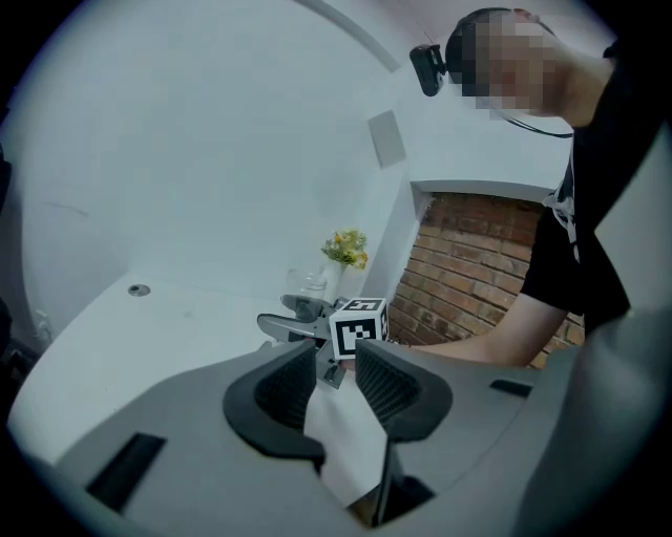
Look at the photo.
Q: So is point (290, 233) further from the camera than 28 inches, would you say? Answer yes or no.
A: no
Q: So is point (254, 174) further from the camera than 30 inches, would you say? Answer yes or no.
A: no
Q: So is point (350, 293) further from the camera than 10 inches, would you say? Answer yes or no.
A: yes
